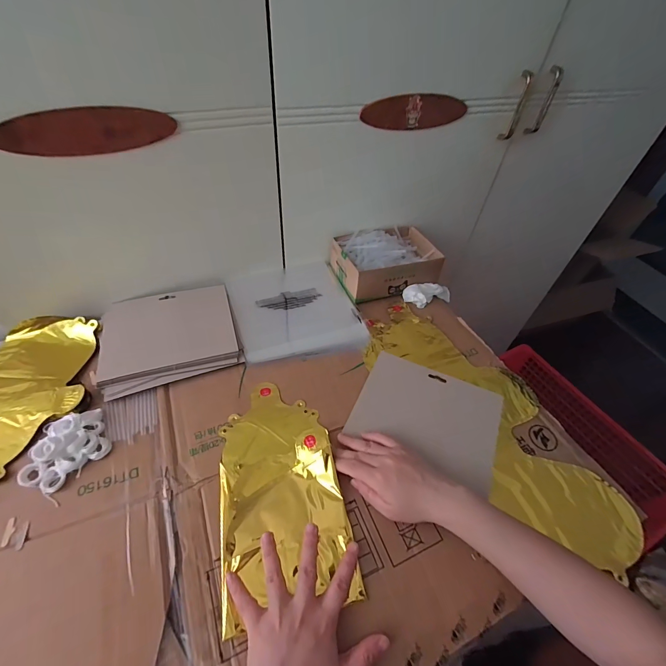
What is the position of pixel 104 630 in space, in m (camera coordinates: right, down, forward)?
(-0.211, 0.275, 0.310)

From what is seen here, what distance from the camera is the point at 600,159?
3.026 feet

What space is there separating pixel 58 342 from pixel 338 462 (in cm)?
47.3

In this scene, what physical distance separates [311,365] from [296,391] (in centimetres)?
5.4

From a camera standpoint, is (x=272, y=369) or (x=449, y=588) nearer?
(x=449, y=588)

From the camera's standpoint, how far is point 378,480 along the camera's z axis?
37.5 centimetres

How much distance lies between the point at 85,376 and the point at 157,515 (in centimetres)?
24.2

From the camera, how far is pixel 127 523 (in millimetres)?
366

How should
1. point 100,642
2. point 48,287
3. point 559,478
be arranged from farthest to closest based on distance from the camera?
1. point 48,287
2. point 559,478
3. point 100,642

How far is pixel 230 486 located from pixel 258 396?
0.422 feet

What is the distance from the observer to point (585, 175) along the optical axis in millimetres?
965

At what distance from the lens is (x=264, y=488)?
0.395 m

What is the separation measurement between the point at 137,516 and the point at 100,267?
1.345 feet

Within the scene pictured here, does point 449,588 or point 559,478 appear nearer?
point 449,588

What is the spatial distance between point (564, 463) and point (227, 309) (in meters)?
0.548

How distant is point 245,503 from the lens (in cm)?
38.3

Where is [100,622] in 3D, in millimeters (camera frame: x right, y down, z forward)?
(-218, 271, 313)

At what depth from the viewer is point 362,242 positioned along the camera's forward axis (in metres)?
0.638

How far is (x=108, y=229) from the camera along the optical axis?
570 mm

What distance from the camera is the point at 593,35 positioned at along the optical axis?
2.947 ft

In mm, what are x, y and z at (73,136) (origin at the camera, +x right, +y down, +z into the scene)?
(-312, -236, 402)

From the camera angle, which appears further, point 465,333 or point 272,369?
point 465,333

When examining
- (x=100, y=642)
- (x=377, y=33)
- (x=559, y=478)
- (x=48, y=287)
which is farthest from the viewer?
(x=377, y=33)
